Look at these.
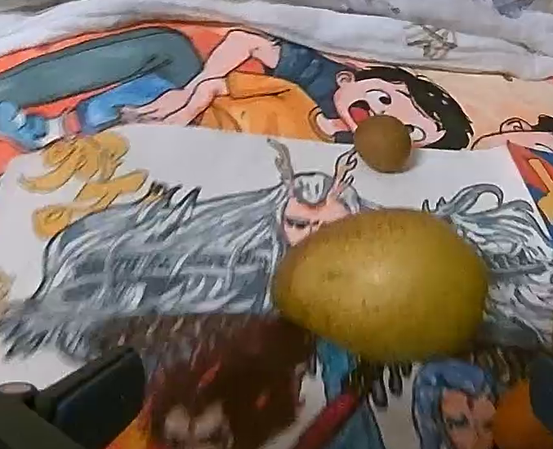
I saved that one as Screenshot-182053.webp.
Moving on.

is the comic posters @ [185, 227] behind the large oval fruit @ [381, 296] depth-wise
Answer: yes
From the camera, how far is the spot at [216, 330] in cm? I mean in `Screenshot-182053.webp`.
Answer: 21.4 centimetres
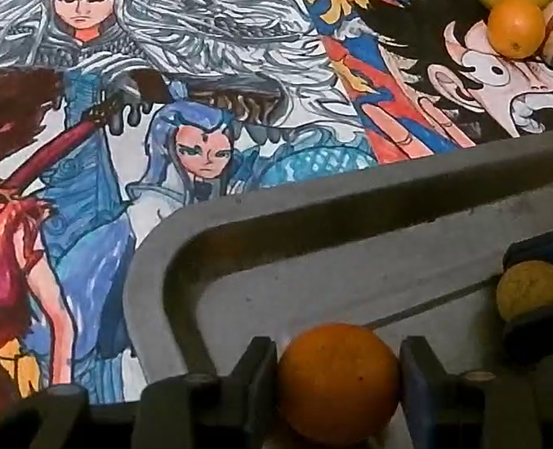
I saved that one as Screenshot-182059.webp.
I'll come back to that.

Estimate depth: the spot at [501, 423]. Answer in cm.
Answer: 8.5 centimetres
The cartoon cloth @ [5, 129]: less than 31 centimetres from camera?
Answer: yes
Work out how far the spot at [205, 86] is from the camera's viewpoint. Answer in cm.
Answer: 24.7 centimetres
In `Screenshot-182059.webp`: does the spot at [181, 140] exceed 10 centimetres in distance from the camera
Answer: yes
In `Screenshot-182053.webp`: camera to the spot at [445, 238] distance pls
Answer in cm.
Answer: 20.1 centimetres
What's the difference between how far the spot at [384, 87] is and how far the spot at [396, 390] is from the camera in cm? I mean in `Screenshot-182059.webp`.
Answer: 12.2 centimetres
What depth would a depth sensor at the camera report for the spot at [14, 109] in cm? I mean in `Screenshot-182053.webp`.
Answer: 28.6 centimetres
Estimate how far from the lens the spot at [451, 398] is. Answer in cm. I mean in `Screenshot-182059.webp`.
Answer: 11.0 centimetres
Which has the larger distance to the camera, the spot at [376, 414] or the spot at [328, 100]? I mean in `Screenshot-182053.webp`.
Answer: the spot at [328, 100]
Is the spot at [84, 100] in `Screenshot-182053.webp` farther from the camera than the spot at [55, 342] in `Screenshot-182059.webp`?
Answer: yes
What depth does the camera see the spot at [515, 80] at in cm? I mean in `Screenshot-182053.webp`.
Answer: 36.9 centimetres
